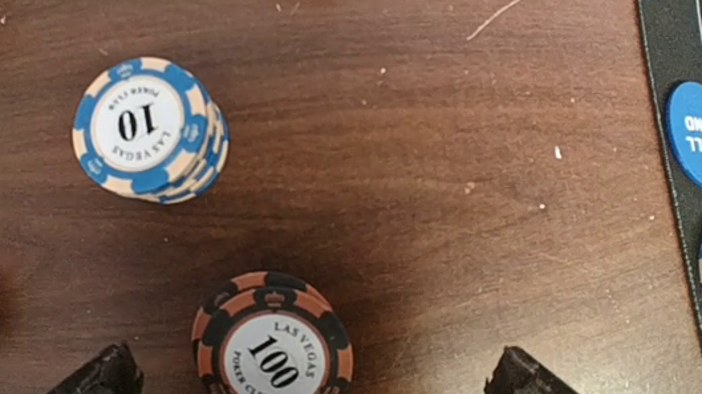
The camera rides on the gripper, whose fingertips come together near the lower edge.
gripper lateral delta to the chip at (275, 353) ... 1 centimetre to the left
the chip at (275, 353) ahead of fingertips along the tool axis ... 1 centimetre
